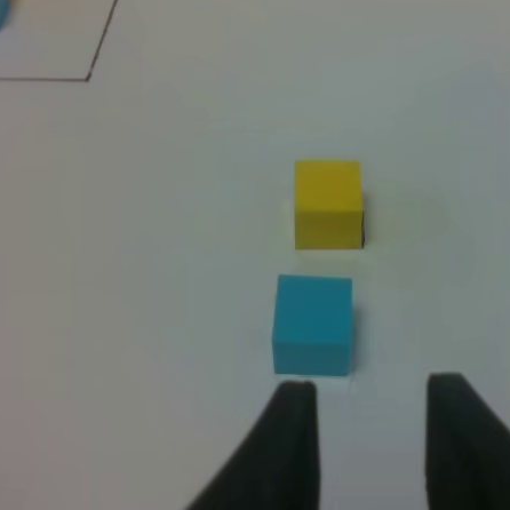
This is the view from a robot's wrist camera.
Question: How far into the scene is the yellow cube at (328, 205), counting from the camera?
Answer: 406 millimetres

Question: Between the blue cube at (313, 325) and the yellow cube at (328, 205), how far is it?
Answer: 80 millimetres

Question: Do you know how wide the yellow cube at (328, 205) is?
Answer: 41 millimetres

